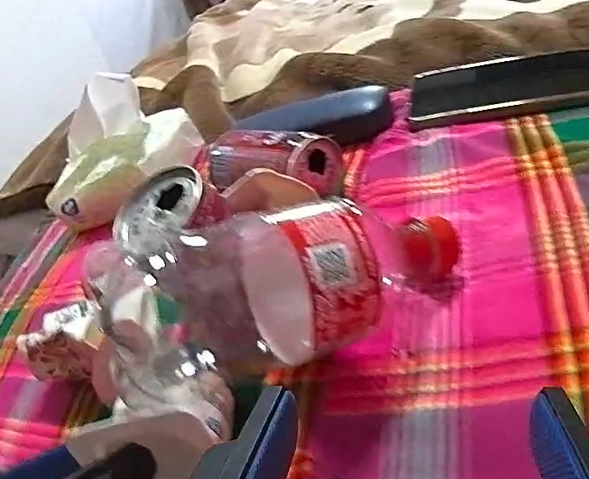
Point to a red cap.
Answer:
(433, 240)

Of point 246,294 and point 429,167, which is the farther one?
point 429,167

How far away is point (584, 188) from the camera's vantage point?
0.764ft

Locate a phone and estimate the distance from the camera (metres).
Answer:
(511,83), 0.329 metres

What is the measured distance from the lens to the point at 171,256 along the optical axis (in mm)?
174

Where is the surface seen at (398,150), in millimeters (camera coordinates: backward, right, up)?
(-330, 67, 59)

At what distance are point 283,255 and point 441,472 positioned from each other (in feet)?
0.304

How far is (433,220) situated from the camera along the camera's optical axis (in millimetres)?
223

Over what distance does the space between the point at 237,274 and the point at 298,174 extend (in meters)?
0.139

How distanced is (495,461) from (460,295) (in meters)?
0.083

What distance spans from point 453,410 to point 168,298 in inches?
4.35

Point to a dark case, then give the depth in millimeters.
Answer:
(329, 109), 370 millimeters

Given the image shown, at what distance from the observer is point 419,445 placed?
6.73 inches

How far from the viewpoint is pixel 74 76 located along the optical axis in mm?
1698

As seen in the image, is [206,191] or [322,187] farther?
[322,187]

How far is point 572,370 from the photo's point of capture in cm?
16.4

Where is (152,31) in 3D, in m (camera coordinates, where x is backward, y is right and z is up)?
(-2.087, -0.665, 0.912)

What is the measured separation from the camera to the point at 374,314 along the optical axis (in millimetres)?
183

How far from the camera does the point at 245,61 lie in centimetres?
85.0

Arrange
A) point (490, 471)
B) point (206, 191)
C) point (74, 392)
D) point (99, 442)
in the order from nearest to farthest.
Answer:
1. point (490, 471)
2. point (99, 442)
3. point (206, 191)
4. point (74, 392)
